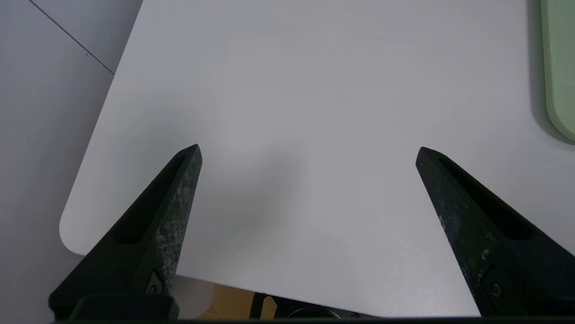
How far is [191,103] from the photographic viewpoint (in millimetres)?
289

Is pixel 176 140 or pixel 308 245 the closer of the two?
pixel 308 245

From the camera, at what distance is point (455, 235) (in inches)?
3.77

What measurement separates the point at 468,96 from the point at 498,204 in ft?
0.76

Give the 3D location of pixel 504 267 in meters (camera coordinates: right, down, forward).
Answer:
(0.056, 0.027, 0.074)

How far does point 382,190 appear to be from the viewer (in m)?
0.25

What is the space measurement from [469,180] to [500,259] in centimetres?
2.9

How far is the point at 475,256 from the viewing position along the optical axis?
0.278ft

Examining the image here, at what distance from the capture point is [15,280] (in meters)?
0.28

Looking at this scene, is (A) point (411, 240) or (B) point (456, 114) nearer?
(A) point (411, 240)

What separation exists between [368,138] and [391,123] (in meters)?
0.03

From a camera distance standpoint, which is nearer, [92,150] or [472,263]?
[472,263]

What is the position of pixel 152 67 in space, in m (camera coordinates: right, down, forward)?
(-0.143, -0.102, 0.304)

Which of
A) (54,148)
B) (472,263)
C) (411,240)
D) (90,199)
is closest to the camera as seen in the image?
(472,263)

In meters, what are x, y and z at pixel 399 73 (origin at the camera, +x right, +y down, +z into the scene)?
(0.111, -0.089, 0.285)

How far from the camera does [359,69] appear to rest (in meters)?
0.29

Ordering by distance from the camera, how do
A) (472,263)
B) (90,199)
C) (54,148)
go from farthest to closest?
(54,148), (90,199), (472,263)

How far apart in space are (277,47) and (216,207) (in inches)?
6.85

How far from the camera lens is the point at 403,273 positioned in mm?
234

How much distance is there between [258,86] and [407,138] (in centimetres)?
15.1

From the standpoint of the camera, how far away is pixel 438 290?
9.03 inches

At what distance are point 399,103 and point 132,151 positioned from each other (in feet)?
0.86

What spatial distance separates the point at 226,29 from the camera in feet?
1.02
